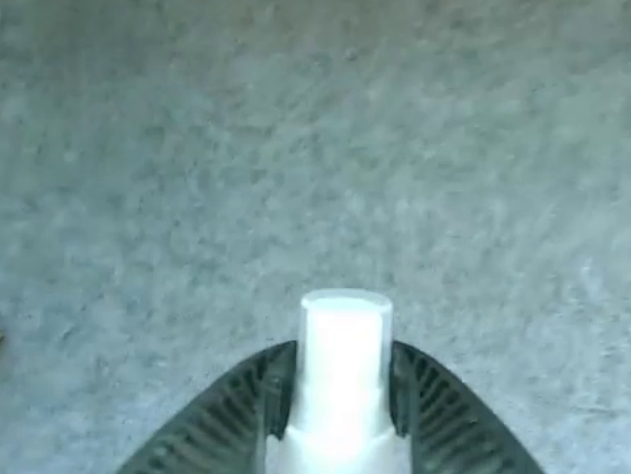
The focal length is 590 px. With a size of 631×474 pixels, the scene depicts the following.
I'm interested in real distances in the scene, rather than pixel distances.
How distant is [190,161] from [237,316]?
6.7 cm

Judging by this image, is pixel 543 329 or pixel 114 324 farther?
pixel 114 324

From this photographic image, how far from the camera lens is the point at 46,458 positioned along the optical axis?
0.799ft

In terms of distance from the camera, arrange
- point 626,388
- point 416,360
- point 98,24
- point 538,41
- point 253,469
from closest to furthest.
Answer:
point 253,469, point 416,360, point 626,388, point 538,41, point 98,24

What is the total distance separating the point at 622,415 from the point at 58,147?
24.9 cm

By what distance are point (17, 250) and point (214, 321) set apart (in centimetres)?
8.9

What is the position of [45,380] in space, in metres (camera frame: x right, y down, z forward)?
(-0.108, 0.058, 0.248)

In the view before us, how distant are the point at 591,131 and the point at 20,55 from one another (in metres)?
0.241

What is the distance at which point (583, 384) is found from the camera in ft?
0.694

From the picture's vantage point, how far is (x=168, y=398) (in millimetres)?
239

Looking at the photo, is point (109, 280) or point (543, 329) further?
point (109, 280)

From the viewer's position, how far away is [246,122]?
248 mm

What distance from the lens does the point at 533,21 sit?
23.1cm

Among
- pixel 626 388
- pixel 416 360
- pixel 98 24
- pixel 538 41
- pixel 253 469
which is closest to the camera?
pixel 253 469

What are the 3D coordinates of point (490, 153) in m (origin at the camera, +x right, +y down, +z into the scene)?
(0.069, -0.033, 0.228)

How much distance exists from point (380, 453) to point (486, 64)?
0.168m

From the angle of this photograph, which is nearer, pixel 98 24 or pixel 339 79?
pixel 339 79

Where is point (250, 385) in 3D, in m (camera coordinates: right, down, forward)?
(-0.012, 0.028, 0.113)

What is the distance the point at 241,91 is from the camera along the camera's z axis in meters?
0.250

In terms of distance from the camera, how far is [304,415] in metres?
0.122

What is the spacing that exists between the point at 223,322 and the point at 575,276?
0.138 m

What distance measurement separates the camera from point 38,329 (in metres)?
0.251

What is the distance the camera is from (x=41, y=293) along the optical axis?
0.253 m
